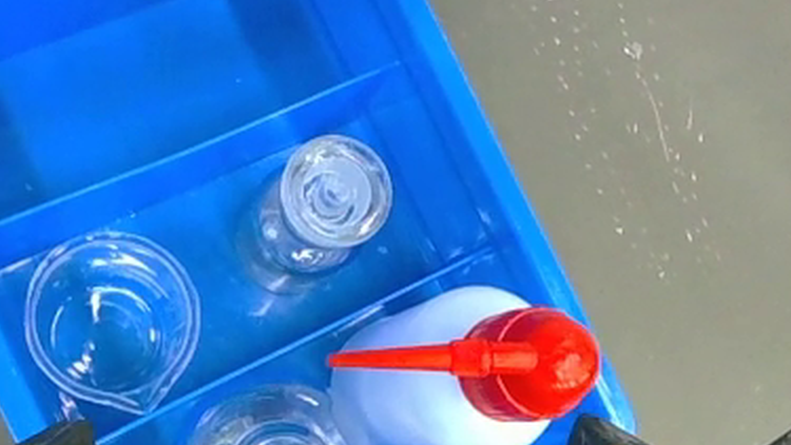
The estimated depth of the small flask at pixel (328, 201) from the camera is 278 mm.
The small flask at pixel (328, 201) measures 35 mm across.
The distance between the camera and the blue divided bin comes out to 347 mm.
The camera is separated from the white squeeze bottle by 228 mm.
